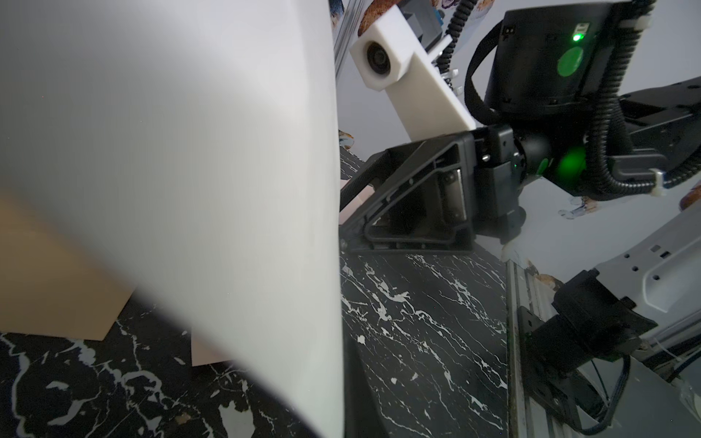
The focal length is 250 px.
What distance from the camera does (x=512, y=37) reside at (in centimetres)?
15.2

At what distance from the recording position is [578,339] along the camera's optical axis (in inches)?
13.35

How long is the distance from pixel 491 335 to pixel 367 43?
43.0 cm

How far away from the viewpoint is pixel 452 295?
42.4cm

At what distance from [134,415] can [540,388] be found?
452 millimetres

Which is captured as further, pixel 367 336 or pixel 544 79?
pixel 367 336

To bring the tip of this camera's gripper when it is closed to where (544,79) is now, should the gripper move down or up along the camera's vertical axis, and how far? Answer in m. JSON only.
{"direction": "up", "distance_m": 0.126}

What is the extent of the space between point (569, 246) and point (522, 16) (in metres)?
0.649

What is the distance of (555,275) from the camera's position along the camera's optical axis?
2.026ft

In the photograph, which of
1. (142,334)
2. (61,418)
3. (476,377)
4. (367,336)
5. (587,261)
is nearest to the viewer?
(476,377)

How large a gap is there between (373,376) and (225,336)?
238mm

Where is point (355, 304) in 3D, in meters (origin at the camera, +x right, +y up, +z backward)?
(0.016, -0.112, -0.321)

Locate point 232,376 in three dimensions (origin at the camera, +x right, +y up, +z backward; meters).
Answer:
(-0.093, -0.129, -0.208)

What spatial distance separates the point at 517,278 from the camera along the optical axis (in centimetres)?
58.4

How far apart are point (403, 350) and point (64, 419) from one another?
29.1 centimetres

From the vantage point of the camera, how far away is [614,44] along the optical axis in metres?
0.135

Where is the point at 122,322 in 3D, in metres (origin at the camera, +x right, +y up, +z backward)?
(-0.183, -0.086, -0.204)

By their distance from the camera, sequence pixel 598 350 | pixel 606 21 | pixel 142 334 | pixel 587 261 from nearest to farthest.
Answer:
pixel 606 21, pixel 142 334, pixel 598 350, pixel 587 261

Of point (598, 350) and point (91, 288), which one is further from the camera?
point (598, 350)

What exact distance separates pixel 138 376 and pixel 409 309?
304mm

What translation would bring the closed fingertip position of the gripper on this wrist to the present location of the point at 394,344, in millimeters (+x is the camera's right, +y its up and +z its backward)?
(62, -100, -205)

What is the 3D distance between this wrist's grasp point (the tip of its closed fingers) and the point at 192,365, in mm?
167

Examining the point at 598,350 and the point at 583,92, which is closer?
the point at 583,92

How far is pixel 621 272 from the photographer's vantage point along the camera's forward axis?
312 millimetres

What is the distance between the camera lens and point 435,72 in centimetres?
13.6

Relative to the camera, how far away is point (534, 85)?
0.151 metres

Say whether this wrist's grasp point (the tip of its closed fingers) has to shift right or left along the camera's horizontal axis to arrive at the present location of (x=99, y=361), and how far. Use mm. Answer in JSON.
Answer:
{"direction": "left", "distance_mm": 180}
